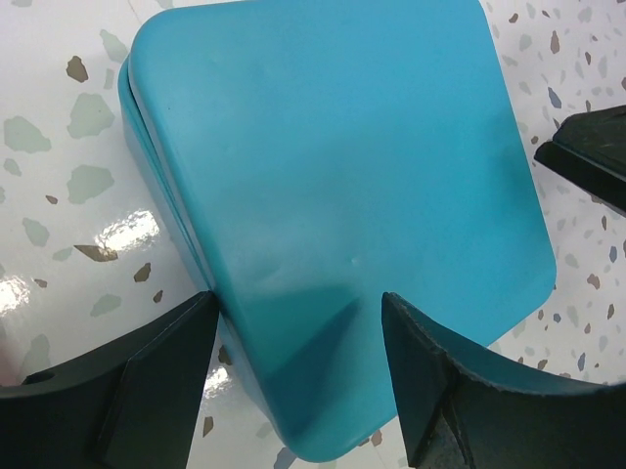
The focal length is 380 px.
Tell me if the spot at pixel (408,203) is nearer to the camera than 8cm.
No.

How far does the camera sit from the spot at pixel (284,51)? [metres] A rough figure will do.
0.15m.

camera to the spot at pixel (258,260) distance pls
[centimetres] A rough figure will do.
14cm.

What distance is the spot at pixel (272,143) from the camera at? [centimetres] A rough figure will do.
14cm.

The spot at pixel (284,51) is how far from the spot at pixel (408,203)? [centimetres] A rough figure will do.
8cm.

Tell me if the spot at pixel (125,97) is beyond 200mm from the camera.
No.

